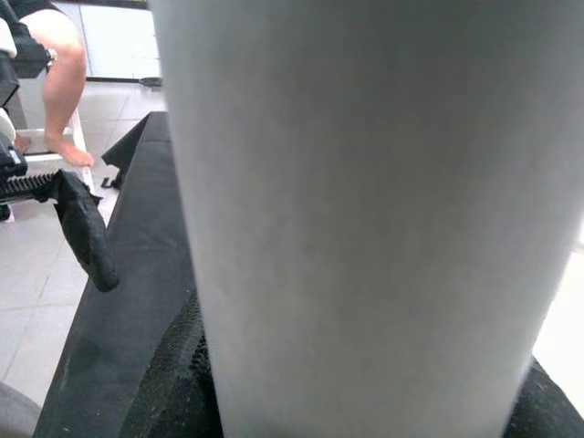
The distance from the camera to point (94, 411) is 20.3 cm.
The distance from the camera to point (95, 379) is 21.7 cm.
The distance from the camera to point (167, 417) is 5.5 cm.
